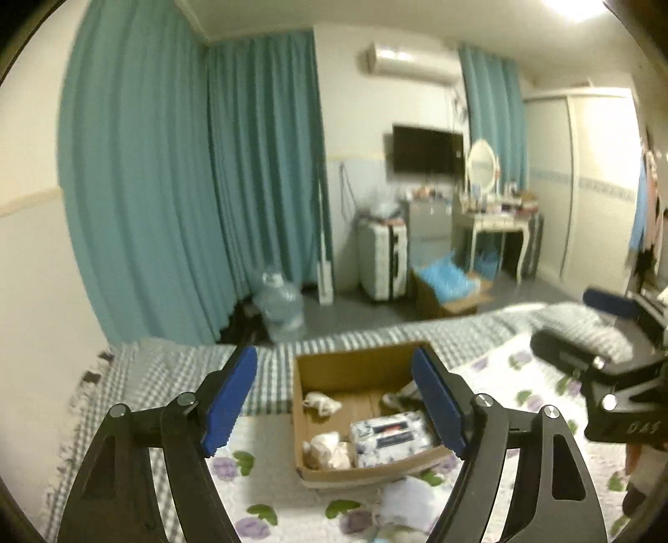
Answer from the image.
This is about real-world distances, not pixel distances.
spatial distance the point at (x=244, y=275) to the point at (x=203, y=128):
130 cm
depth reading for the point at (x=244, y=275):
218 cm
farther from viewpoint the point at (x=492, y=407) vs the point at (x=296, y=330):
The point at (x=296, y=330)
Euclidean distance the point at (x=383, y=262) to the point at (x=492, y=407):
183 cm
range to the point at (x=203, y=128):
154 cm
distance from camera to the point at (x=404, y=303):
203 cm
